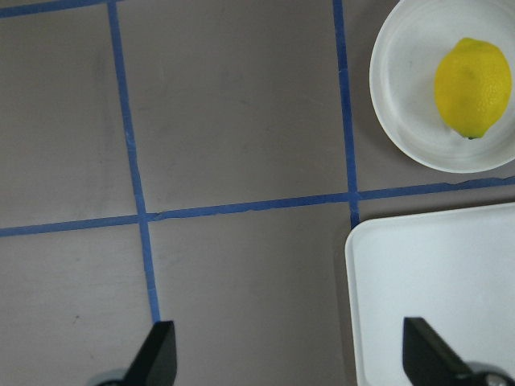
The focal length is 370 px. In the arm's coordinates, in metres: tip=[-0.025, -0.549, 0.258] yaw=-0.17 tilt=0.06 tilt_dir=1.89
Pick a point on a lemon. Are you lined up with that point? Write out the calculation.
Lemon: pixel (472, 80)
Where the gripper would land: (276, 229)
Offset right in the image ≈ 0.176 m
Offset up in the image ≈ 0.144 m
Image right, in the arm's axes = (cos(yaw), sin(yaw)) = (cos(-0.17), sin(-0.17)) = (0.986, -0.169)
Image up, in the arm's axes = (-sin(yaw), cos(yaw)) = (0.169, 0.986)
Move = offset right × image right + offset up × image up = 0.176 × (0.986, -0.169) + 0.144 × (0.169, 0.986) = (0.198, 0.112) m
New position = tip + move = (-0.025, -0.549) + (0.198, 0.112) = (0.173, -0.437) m
Distance to move = √(0.198² + 0.112²) = 0.227 m
Lined up (within 0.02 m)? 0.227 ≥ 0.02, so no
